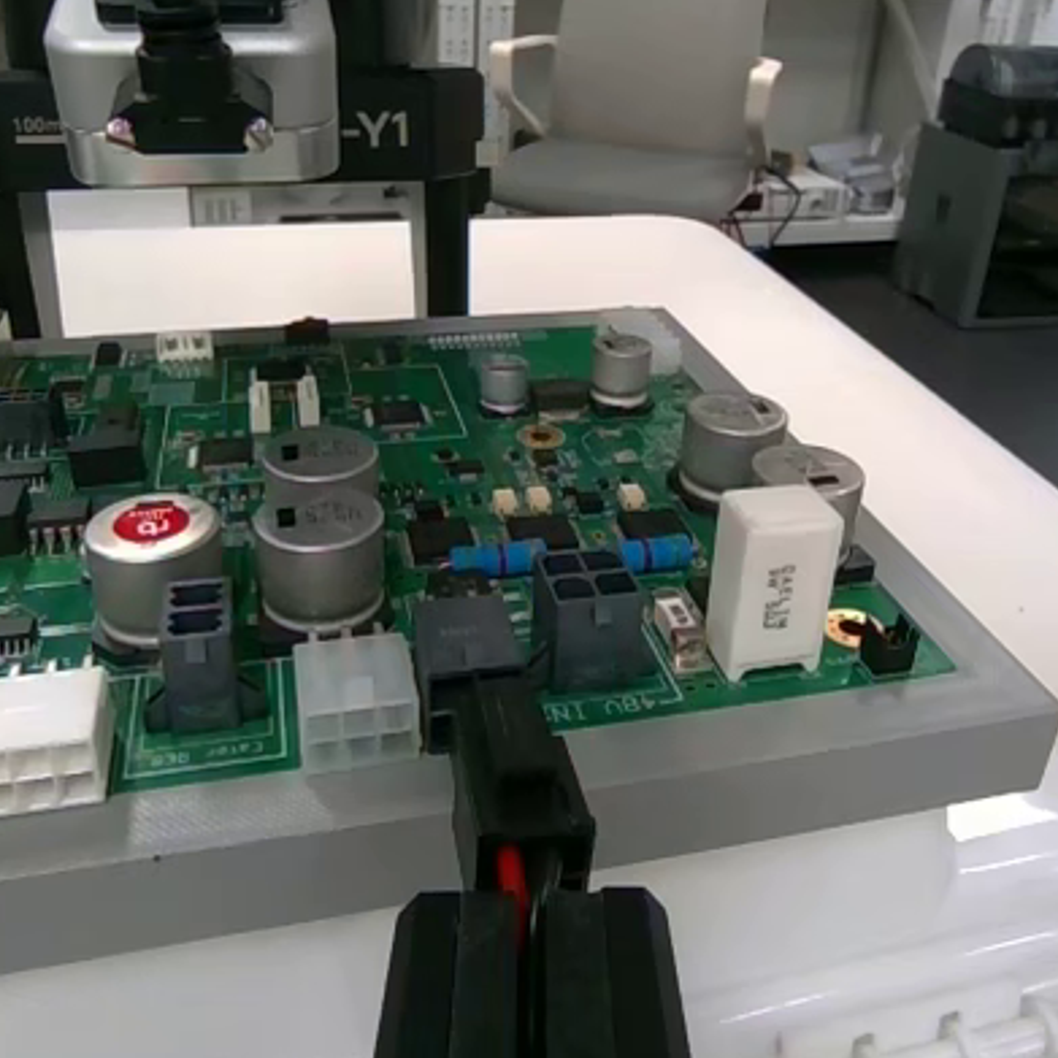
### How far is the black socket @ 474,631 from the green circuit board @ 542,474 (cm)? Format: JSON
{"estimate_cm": 6.5}

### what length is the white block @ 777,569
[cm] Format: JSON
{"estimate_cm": 2.5}

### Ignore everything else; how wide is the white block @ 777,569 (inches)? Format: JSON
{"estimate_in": 0.6}

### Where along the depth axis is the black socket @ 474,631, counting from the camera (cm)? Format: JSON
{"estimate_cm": 13.5}

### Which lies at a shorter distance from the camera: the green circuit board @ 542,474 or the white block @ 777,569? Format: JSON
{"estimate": "white block"}

